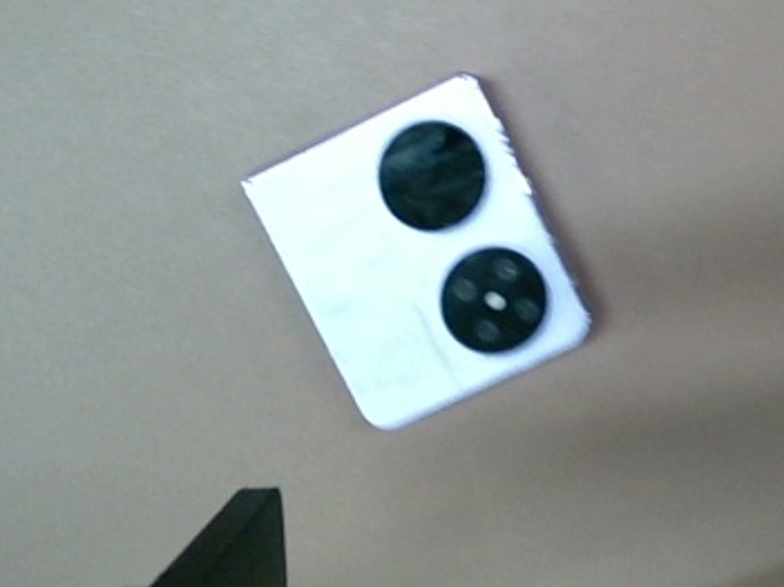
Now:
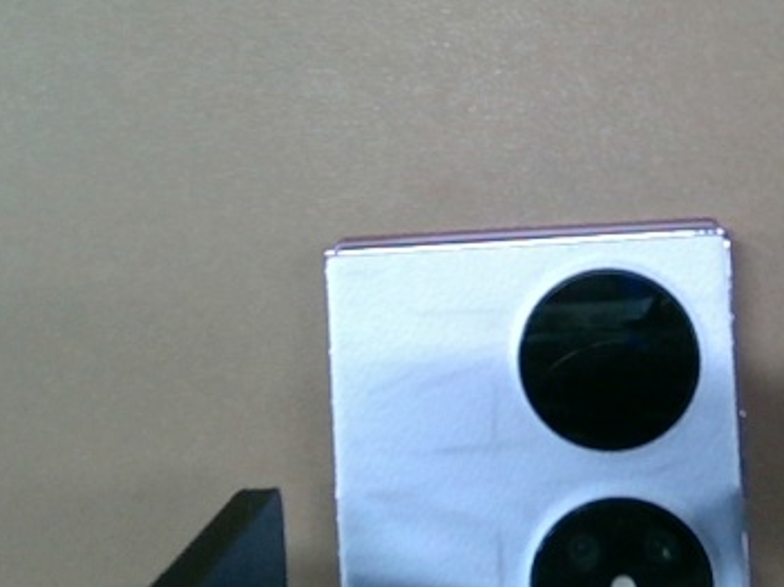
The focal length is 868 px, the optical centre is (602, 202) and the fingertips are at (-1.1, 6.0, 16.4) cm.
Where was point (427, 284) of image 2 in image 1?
[310, 175]
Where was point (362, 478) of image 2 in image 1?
[324, 305]
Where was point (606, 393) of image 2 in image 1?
[439, 196]
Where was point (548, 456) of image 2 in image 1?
[422, 244]
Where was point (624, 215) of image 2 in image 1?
[412, 90]
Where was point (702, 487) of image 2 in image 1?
[516, 226]
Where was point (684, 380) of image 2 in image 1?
[480, 169]
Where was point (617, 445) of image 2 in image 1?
[457, 221]
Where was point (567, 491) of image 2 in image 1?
[441, 260]
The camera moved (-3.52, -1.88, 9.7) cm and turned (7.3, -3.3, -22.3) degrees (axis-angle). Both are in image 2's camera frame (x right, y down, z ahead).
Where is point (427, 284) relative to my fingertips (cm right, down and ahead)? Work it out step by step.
Same point in image 1: (310, 175)
Lens distortion: small
Without the rotation = (310, 175) rotated by (-7.3, 3.3, 22.3) degrees = (375, 185)
Disparity in y = 185 - 284 = -99 px
Pixels from centre = 185 - 202 = -17 px
Depth = (focal length * move down - pixels from centre * move ahead) / disparity = (868 * (-1.88) - (-17) * 9.7) / (-99) = (-1631.84 - (-164.9)) / (-99) = -1466.94 / (-99) = 14.8 cm
Right of the camera = (x - centre x) * depth / focal length = (427 - 602) * 14.8 / 868 = -3.0 cm
Down from the camera = (y - centre y) * depth / focal length = (284 - 202) * 14.8 / 868 = 1.4 cm
Offset = (right, down, depth) - fingertips = (-3.0, 1.4, 14.8) - (-1.1, 6.0, 16.4) = (-1.9, -4.6, -1.6) cm
Between the fingers? no
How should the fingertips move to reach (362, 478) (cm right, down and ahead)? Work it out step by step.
Same point in image 1: (324, 305)
Lens distortion: small
Without the rotation = (324, 305) rotated by (-7.3, 3.3, 22.3) degrees = (334, 309)
Disparity in y = 309 - 478 = -169 px
Pixels from centre = 309 - 202 = 107 px
Depth = (focal length * move down - pixels from centre * move ahead) / disparity = (868 * (-1.88) - 107 * 9.7) / (-169) = (-1631.84 - 1037.9) / (-169) = -2669.74 / (-169) = 15.8 cm
Right of the camera = (x - centre x) * depth / focal length = (362 - 602) * 15.8 / 868 = -4.4 cm
Down from the camera = (y - centre y) * depth / focal length = (478 - 202) * 15.8 / 868 = 5.0 cm
Offset = (right, down, depth) - fingertips = (-4.4, 5.0, 15.8) - (-1.1, 6.0, 16.4) = (-3.3, -1.0, -0.6) cm
Between the fingers? maybe
